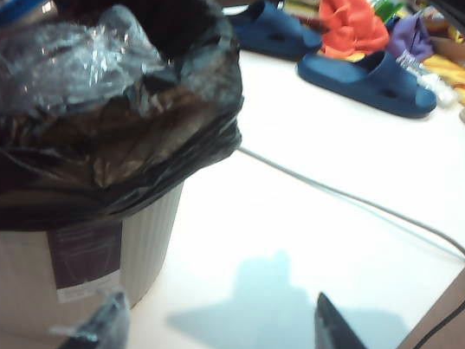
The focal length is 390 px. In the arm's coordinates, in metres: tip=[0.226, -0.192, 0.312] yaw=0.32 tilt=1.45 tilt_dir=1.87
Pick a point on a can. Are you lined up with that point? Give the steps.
Can: pixel (25, 263)
Going straight down, the gripper lands: below the picture
Error right in the picture ≈ -0.114 m
Error up in the picture ≈ 0.099 m
Picture right, in the arm's axes = (cos(yaw), sin(yaw)) = (cos(0.32), sin(0.32)) = (0.949, 0.315)
Picture up, in the arm's axes = (-sin(yaw), cos(yaw)) = (-0.315, 0.949)
Move = error right × picture right + error up × picture up = -0.114 × (0.949, 0.315) + 0.099 × (-0.315, 0.949) = (-0.139, 0.058) m
New position = tip + move = (0.226, -0.192) + (-0.139, 0.058) = (0.087, -0.134) m
Distance to move = √((-0.139)² + 0.058²) = 0.151 m
Lined up (within 0.02 m)? 0.151 ≥ 0.02, so no
